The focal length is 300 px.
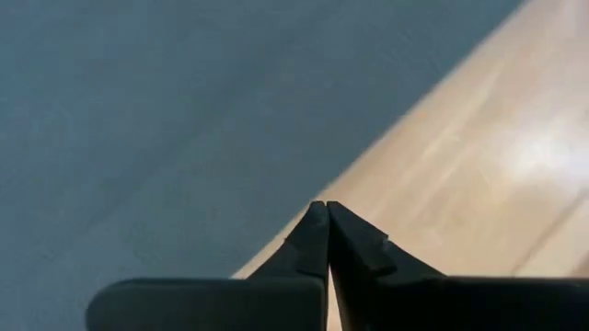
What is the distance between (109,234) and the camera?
0.15 metres

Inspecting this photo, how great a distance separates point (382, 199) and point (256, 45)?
4.41 inches

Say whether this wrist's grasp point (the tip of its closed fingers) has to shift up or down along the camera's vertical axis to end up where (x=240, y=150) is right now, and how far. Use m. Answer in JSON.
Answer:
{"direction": "up", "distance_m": 0.028}

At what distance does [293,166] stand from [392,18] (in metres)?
0.09

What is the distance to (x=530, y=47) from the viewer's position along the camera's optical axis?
0.580 feet

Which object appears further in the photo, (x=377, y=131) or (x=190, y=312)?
(x=377, y=131)

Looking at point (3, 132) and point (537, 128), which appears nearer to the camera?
point (3, 132)

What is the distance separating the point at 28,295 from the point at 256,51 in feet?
0.56

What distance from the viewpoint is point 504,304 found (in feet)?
0.11

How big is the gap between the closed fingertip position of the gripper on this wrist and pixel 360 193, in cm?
7.2

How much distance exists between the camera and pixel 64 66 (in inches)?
5.20

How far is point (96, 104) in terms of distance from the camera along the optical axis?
0.14m

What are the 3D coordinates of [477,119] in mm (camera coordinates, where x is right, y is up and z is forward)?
(110, 29, 181)

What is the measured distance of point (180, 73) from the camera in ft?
0.47

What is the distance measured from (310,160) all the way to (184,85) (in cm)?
7.5

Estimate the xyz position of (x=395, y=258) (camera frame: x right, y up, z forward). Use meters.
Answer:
(0.021, -0.020, 0.065)

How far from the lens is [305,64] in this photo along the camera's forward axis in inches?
6.02

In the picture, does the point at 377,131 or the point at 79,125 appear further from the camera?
the point at 377,131

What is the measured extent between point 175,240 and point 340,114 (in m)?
0.11

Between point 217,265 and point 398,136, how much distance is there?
0.417 ft

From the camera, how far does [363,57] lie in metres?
0.16

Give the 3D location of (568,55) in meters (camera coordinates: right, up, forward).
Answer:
(0.169, 0.070, 0.184)

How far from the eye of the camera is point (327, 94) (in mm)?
159

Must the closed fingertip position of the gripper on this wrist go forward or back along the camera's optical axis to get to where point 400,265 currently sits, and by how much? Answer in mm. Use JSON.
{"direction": "back", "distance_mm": 48}

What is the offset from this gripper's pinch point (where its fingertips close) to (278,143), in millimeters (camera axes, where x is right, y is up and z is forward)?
(-20, 32, 50)

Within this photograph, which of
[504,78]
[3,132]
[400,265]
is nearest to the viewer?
[400,265]

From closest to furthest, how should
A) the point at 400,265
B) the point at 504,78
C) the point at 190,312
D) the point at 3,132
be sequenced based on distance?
the point at 190,312, the point at 400,265, the point at 3,132, the point at 504,78
